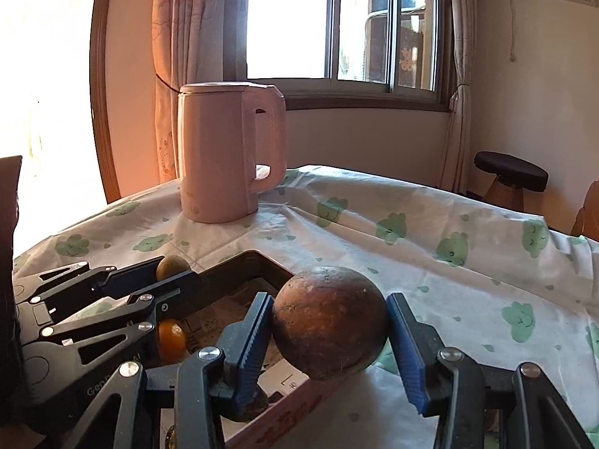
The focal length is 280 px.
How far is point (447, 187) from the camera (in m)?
2.20
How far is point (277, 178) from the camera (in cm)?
41.9
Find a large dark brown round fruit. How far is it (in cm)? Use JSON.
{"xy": [330, 315], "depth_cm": 9.4}
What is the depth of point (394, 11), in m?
1.39
